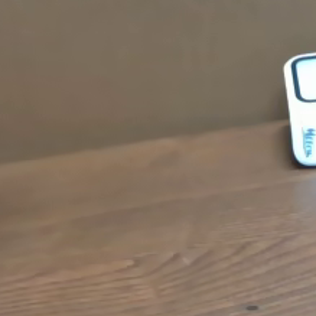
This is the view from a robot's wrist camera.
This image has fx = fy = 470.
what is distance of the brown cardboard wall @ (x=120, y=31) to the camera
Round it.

61 centimeters.

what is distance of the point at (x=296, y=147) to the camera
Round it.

48 centimeters.

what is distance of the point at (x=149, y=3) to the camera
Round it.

59 centimeters.

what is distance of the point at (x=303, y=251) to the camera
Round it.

37 centimeters.

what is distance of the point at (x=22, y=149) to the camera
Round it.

71 centimeters.

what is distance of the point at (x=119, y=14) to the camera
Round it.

60 centimeters.

